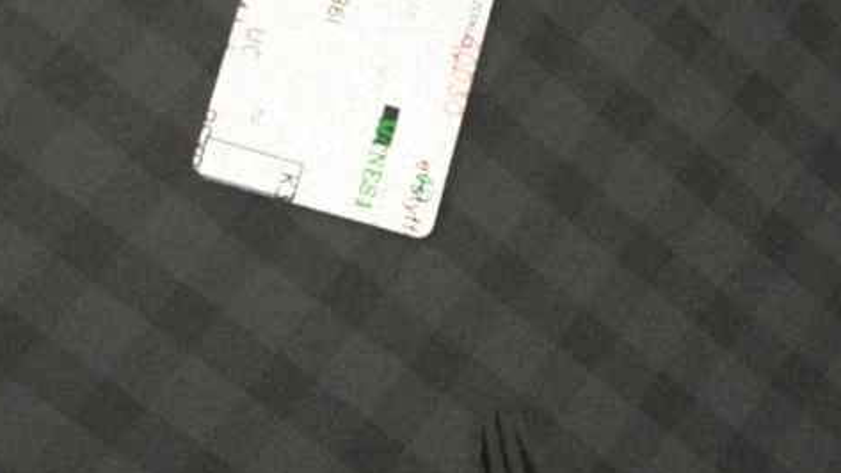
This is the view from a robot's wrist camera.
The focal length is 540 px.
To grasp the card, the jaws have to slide left.
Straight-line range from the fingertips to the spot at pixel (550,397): 5.0 centimeters.
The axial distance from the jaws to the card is 6.6 centimeters.
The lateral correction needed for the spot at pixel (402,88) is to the left.
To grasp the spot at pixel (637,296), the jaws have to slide right.
